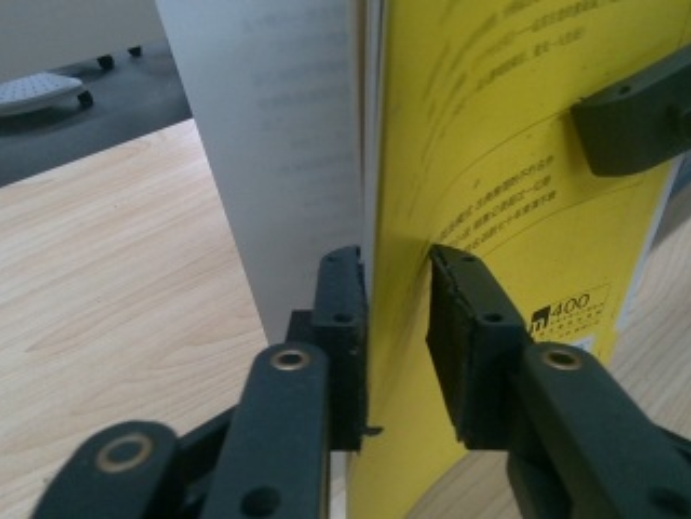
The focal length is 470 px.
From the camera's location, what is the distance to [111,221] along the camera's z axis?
0.334 meters

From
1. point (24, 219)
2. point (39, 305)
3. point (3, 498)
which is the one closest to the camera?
point (3, 498)

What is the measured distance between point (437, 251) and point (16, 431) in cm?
23.4

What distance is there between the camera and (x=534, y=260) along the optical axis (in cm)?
15.5

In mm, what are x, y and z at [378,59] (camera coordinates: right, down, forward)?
(5, -30, 70)

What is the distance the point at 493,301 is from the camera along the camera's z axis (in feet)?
0.257

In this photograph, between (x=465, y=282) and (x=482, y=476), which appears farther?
(x=482, y=476)

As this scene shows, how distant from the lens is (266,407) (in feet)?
0.197

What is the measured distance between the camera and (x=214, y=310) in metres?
0.273

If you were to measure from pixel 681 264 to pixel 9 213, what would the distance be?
462 mm

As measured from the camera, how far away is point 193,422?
22.4 centimetres

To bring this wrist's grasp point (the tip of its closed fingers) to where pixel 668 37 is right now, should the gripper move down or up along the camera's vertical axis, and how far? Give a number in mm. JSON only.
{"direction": "up", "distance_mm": 68}

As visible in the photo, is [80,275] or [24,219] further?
[24,219]

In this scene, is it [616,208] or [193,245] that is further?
[193,245]

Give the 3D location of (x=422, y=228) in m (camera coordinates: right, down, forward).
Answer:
(0.015, -0.006, 0.094)

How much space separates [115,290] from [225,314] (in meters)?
0.075

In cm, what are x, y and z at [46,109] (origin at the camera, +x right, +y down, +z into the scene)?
(-110.5, -55.5, 171.3)

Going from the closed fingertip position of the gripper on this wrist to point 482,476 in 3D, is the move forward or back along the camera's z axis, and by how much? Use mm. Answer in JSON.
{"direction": "forward", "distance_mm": 91}

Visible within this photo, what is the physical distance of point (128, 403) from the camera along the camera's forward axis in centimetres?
23.2

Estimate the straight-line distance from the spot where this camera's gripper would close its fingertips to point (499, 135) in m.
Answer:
0.049

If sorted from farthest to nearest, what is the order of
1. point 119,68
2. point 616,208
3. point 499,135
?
point 119,68 → point 616,208 → point 499,135

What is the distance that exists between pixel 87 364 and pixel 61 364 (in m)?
0.014

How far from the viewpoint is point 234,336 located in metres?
0.259

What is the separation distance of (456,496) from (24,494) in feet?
0.616

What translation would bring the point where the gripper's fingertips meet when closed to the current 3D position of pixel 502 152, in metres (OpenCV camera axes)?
(0.031, -0.035, 0.011)

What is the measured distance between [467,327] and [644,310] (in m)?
0.240

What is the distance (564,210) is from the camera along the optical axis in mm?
149
